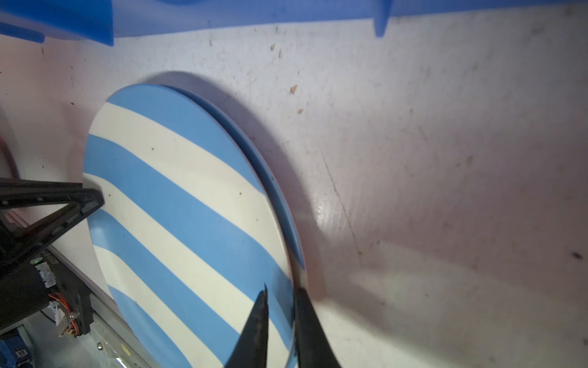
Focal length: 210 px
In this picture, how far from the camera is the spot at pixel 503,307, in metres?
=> About 0.072 m from the camera.
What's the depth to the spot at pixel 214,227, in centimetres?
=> Around 11.3 cm.
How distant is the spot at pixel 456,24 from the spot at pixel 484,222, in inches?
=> Around 2.4 in, point to point.
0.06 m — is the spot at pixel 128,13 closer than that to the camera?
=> no
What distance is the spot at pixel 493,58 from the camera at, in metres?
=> 0.060 m or so.
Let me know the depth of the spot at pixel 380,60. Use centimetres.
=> About 7.2 cm.
